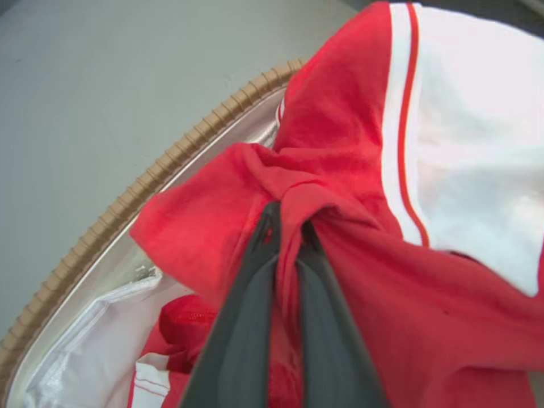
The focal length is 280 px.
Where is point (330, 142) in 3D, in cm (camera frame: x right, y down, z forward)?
(2.9, -3.1, 13.6)

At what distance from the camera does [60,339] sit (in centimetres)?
14.6

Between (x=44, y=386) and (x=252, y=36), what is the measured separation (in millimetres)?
369

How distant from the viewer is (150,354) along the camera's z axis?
178 millimetres

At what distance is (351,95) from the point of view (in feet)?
0.423

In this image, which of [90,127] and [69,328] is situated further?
[90,127]

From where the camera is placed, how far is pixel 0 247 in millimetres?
285

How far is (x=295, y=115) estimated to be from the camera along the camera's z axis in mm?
135

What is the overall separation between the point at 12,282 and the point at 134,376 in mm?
210

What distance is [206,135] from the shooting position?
0.486ft

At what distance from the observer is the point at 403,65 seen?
0.120 m

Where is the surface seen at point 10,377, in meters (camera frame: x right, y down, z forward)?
(-0.128, 0.085, 0.130)

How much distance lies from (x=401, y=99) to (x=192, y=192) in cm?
10.3

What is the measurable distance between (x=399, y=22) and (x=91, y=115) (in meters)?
0.329

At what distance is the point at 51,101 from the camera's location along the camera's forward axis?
0.315 meters

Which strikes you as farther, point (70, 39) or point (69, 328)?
point (70, 39)

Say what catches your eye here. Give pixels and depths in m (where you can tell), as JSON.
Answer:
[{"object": "jersey", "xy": [345, 169]}, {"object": "white liner", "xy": [84, 345], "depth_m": 0.157}]
